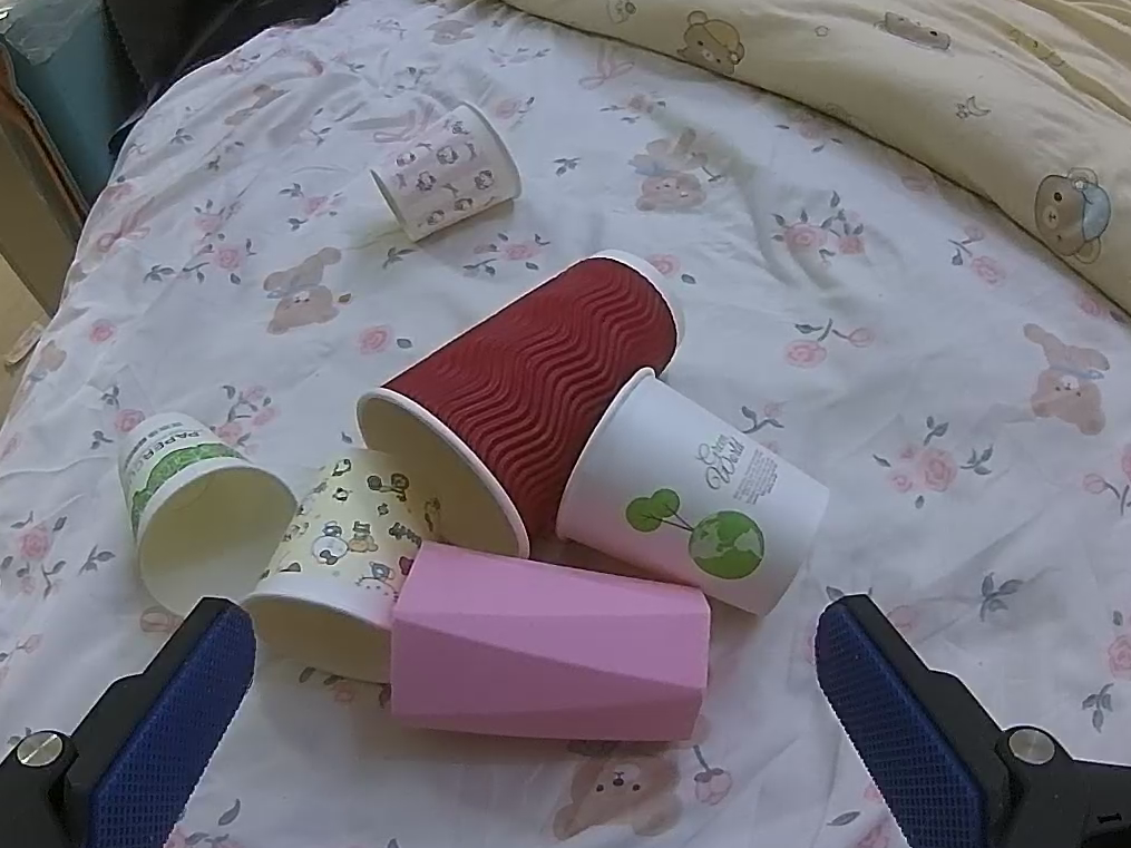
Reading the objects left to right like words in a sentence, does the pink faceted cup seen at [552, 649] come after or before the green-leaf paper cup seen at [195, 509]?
after
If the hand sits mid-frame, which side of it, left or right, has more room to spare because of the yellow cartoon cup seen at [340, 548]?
right
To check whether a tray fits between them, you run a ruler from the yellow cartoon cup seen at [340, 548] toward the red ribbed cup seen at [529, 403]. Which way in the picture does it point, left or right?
right
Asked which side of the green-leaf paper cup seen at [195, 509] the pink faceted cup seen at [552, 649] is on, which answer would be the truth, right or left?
right
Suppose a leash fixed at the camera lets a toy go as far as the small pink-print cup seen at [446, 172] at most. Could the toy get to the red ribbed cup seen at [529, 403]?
yes
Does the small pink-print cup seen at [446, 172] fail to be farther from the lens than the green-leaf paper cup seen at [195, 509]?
no
